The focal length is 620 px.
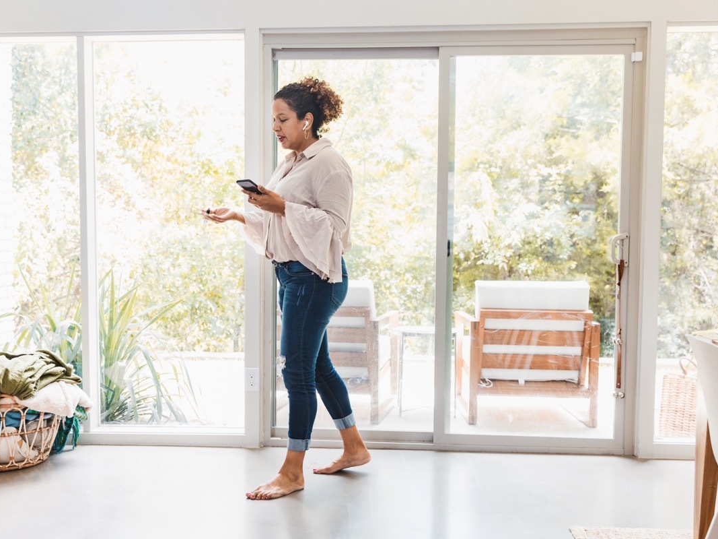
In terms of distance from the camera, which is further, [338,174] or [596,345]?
[596,345]

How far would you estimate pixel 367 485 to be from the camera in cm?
250

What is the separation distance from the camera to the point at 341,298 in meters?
2.45

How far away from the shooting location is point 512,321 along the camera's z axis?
118 inches

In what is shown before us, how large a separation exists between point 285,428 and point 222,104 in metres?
1.63

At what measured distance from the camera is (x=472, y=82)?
293 centimetres

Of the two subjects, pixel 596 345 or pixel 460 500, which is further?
pixel 596 345

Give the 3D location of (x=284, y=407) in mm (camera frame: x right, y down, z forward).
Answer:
(-368, 684, 3061)

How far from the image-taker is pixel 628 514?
2256mm

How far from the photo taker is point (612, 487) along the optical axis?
8.25ft

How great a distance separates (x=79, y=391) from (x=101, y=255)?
2.28 ft

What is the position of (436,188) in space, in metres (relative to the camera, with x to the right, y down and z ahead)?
(0.37, -0.39, 2.98)

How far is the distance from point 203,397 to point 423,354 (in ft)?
3.73

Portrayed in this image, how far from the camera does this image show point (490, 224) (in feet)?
9.76

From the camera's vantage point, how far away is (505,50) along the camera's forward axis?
9.51ft

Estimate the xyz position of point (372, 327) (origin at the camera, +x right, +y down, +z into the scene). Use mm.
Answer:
(66, 281, 3014)

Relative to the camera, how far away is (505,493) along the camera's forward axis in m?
2.43

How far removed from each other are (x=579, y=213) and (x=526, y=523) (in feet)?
4.84

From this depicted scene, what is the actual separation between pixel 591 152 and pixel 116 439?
8.74 ft

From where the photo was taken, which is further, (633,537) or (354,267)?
(354,267)

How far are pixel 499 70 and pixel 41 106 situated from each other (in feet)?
7.49
